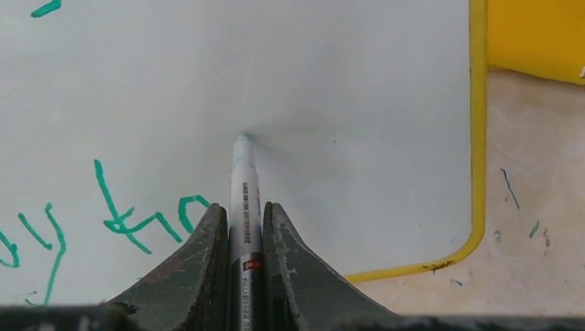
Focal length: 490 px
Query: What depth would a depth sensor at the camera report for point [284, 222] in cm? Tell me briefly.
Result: Point [284, 222] appears at a camera distance of 12.6 cm.
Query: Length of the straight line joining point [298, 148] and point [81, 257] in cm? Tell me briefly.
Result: Taking depth into account, point [298, 148] and point [81, 257] are 12.9 cm apart.
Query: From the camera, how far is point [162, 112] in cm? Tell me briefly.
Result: The camera is separated from point [162, 112] by 19.5 cm.
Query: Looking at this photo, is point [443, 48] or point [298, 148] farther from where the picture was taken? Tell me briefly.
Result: Between point [298, 148] and point [443, 48], the one that lies farther from the camera is point [298, 148].
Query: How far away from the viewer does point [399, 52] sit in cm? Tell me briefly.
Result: Looking through the camera, point [399, 52] is about 18.1 cm away.
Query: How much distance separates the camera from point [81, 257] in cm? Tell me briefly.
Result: Relative to the camera, point [81, 257] sits at a depth of 24.6 cm.
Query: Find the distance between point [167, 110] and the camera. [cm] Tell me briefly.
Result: Point [167, 110] lies at roughly 19.4 cm from the camera.
